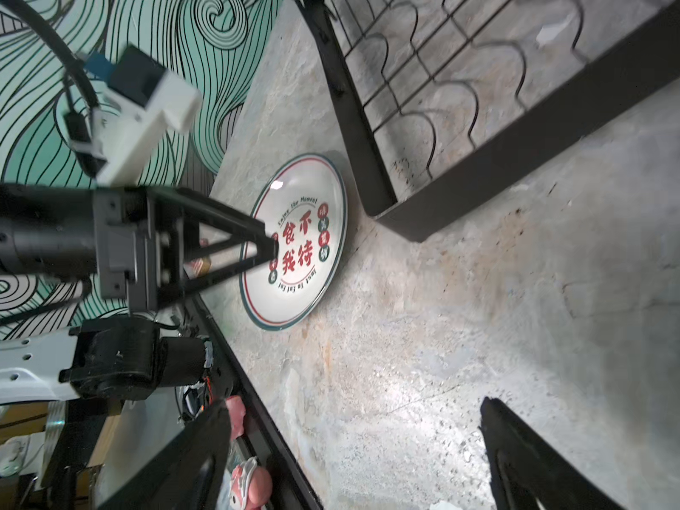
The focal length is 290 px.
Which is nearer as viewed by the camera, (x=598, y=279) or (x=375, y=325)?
(x=598, y=279)

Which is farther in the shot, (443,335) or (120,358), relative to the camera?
(120,358)

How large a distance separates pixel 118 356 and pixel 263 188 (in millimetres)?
255

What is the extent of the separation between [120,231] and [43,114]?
52.1 cm

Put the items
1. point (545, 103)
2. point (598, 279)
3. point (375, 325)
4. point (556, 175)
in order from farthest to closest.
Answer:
point (375, 325)
point (556, 175)
point (598, 279)
point (545, 103)

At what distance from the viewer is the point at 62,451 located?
633 millimetres

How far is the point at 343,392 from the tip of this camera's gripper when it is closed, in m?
0.177

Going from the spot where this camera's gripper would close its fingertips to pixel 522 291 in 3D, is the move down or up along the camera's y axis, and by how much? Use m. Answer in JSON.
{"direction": "up", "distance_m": 0.027}

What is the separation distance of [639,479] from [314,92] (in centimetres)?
45.9

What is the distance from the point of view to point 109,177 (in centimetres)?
19.2

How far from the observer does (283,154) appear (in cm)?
43.2

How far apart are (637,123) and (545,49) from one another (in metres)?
0.081

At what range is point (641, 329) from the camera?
137 mm

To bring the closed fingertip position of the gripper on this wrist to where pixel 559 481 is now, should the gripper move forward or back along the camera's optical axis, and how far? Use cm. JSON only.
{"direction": "back", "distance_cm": 3.8}

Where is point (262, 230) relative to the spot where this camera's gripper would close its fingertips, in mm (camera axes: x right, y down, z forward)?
(-56, -65, 105)

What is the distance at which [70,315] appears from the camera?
590 millimetres

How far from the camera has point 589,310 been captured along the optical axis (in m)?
0.152

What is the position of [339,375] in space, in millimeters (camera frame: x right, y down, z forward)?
(1, 104, 267)

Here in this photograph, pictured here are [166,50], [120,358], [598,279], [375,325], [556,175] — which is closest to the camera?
[598,279]

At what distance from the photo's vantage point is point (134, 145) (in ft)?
0.630

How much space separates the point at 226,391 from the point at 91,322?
17.2 centimetres

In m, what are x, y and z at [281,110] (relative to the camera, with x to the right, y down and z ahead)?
(-0.094, -0.222, 0.470)

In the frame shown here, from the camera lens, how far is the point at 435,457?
0.193 m

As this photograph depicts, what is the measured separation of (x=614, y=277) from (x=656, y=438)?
0.235ft

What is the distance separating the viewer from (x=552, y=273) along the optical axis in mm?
168

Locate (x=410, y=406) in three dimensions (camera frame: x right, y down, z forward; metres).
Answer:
(0.053, 0.106, 0.213)

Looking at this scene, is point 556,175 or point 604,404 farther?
point 556,175
